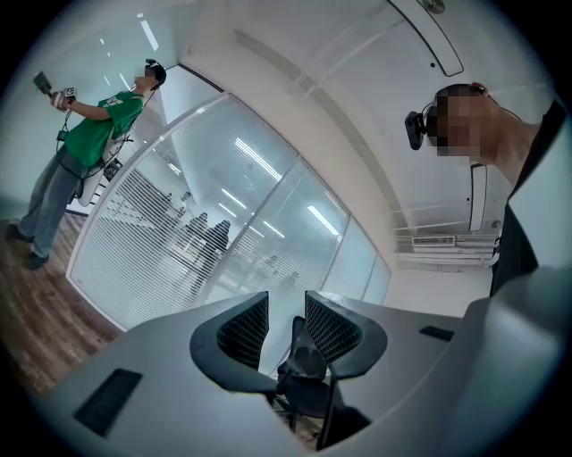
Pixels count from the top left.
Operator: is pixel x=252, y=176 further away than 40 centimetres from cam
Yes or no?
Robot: yes
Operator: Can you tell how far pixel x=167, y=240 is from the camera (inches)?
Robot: 27.6
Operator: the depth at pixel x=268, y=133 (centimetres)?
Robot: 111.6
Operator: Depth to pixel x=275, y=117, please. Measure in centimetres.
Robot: 115.3
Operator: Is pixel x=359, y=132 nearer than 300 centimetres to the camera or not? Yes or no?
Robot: yes
